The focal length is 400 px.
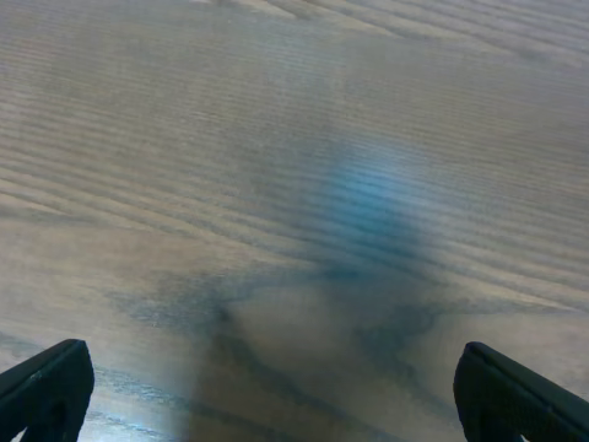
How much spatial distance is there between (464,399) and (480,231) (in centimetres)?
15.0

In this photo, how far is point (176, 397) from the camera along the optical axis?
0.569 ft

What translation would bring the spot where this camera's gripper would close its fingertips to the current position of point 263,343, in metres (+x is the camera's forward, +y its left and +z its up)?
(0.092, 0.008, -0.024)

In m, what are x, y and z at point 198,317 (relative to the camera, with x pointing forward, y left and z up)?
(0.189, 0.046, -0.046)

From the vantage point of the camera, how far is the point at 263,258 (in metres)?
0.20

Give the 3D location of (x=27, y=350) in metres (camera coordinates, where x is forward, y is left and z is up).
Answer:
(0.174, 0.122, -0.059)

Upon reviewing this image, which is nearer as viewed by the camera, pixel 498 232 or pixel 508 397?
pixel 508 397

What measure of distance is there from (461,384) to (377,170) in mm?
157

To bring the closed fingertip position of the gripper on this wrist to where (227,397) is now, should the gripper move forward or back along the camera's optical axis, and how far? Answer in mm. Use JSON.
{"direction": "forward", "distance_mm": 81}

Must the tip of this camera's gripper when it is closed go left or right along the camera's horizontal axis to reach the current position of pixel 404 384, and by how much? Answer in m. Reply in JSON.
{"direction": "right", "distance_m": 0.057}

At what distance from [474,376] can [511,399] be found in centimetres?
1.4

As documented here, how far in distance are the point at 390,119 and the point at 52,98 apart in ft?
0.69

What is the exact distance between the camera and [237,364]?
0.18 metres

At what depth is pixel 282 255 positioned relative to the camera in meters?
0.21

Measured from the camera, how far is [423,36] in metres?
0.29

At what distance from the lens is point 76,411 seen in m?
0.09

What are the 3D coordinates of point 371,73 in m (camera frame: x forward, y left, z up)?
(0.269, -0.051, 0.099)

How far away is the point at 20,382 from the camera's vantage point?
67 mm

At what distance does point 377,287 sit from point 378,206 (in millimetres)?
47

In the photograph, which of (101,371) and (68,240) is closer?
(101,371)

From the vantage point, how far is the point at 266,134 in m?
0.24

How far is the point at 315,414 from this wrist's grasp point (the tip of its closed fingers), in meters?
0.10

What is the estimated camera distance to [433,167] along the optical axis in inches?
9.48

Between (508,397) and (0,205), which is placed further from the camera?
(0,205)

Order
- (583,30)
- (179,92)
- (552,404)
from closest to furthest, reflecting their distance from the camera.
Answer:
(552,404) → (179,92) → (583,30)

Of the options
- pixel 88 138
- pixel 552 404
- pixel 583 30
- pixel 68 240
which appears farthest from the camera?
pixel 583 30

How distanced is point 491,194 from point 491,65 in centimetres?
10.6
